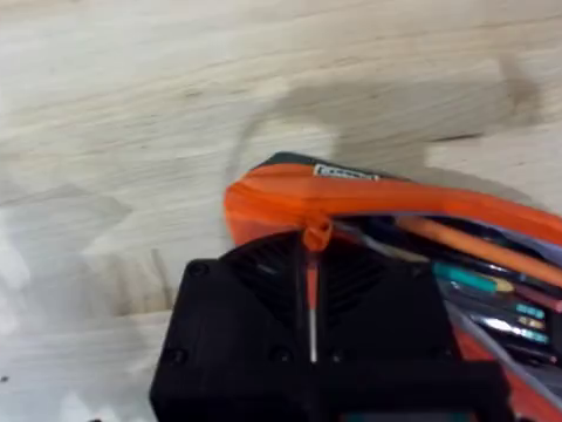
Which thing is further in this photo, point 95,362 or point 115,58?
point 95,362

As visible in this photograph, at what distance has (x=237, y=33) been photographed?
28.3 centimetres

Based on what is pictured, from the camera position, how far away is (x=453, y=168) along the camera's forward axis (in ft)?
0.891

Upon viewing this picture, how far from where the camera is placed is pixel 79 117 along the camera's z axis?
307 mm

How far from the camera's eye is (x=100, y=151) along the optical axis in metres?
0.308

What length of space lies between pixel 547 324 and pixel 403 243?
9.8 cm

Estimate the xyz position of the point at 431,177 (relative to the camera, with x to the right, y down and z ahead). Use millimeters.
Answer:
(99, -22, 275)

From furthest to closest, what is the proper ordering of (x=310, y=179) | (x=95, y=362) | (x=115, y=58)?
(x=95, y=362) > (x=115, y=58) > (x=310, y=179)

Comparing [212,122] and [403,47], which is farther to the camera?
[212,122]

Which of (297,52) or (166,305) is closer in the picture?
(297,52)

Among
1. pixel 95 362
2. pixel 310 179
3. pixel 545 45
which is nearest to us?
pixel 310 179

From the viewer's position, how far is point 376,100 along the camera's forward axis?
0.274 m

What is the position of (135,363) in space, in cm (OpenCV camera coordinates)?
(-10.7, 11.3, 32.4)

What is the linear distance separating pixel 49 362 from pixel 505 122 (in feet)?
1.199

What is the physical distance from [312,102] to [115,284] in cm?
19.1

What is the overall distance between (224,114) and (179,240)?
0.094m

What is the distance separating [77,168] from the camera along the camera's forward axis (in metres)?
0.312

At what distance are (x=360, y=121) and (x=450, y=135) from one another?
2.30 inches

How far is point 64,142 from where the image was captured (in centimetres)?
31.1

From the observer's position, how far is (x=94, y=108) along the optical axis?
0.305 meters

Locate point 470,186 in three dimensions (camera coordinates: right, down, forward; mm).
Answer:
(123, -16, 271)

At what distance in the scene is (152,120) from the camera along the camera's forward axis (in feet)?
0.981
